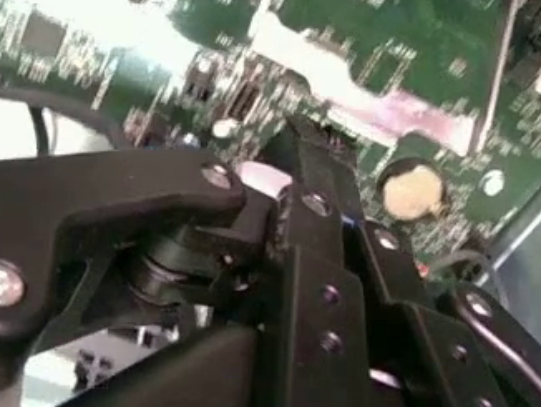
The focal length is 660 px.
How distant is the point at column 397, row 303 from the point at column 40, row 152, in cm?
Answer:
14.3 cm
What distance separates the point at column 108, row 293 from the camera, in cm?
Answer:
10.5 cm
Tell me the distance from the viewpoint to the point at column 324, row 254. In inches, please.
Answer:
4.3 in
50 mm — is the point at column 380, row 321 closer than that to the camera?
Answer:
No
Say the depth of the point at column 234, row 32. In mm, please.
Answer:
189 mm
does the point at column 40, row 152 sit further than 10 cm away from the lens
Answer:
Yes
